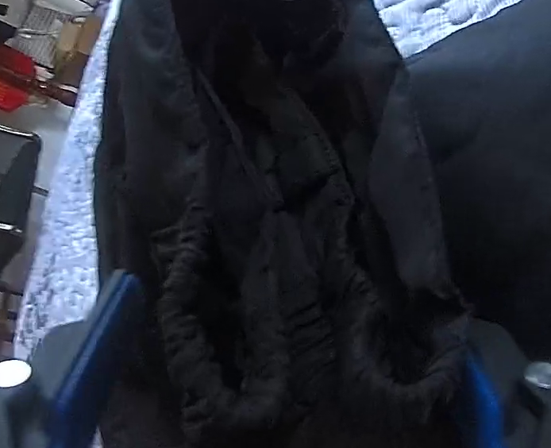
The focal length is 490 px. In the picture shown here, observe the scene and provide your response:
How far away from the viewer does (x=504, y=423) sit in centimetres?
7.1

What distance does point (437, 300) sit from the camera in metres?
0.097

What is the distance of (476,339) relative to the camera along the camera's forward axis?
0.302 feet

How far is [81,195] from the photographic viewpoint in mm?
633

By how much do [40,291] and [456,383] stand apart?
74.4cm

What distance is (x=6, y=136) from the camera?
1.748m

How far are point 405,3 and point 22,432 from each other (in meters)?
0.264

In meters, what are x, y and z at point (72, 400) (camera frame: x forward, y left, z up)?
(0.077, 0.035, -0.032)

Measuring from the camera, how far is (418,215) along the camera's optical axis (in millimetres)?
102

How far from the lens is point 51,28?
217.4 cm

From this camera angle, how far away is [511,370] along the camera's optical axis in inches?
3.21

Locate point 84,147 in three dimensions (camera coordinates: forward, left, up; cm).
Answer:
(70.1, 29.2, 11.1)

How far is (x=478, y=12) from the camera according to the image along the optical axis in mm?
204

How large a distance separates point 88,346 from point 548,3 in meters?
0.143

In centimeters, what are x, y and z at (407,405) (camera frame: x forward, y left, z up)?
(9.1, -2.6, -3.7)
